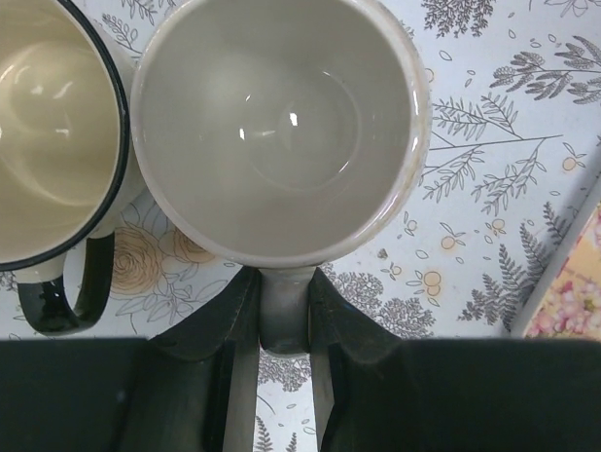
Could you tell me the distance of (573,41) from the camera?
0.217 metres

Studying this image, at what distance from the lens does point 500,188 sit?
0.753 ft

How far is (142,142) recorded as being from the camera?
105mm

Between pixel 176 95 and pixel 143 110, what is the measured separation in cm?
1.2

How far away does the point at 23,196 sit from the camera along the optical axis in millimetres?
183

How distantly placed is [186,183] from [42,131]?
118 millimetres

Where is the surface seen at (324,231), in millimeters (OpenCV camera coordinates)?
(7, 2, 113)

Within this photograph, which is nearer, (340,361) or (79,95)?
(340,361)

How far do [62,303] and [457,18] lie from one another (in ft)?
0.748

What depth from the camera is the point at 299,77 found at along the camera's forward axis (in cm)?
12.6

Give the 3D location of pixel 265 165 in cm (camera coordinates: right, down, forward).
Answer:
(-1.2, -2.1, 13.2)

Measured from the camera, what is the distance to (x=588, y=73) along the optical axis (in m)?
0.223

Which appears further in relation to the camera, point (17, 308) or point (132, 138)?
point (17, 308)

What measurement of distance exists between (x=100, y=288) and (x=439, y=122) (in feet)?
0.626

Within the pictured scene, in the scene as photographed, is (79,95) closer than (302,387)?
Yes

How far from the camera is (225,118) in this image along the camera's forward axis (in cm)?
12.5

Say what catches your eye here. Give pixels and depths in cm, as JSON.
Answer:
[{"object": "mug", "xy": [278, 118], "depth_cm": 13.1}]

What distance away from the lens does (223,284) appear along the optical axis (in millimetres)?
214
